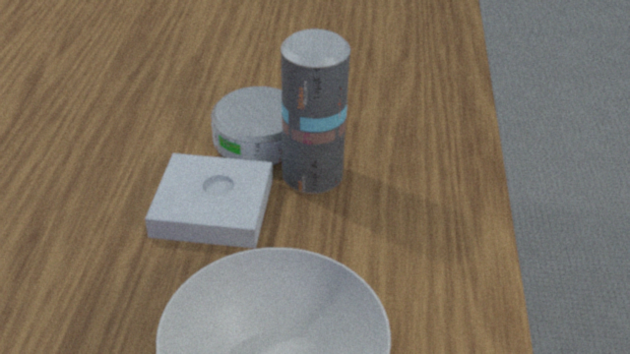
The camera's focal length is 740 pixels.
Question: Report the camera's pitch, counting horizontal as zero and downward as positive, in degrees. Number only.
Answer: 41

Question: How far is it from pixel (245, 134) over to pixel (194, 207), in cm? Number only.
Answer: 8.8

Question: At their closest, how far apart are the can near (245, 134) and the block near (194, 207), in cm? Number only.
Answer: 1.1

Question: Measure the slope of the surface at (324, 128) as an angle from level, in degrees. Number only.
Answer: 90

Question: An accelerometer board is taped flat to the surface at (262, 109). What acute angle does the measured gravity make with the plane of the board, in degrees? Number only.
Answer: 90

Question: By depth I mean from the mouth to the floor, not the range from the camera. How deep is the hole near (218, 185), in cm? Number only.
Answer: 0.5

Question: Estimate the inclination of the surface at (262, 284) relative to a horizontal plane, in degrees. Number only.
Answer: 58

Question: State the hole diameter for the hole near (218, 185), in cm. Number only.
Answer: 2.6

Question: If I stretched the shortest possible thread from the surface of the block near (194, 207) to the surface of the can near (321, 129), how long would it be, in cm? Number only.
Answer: 0.9

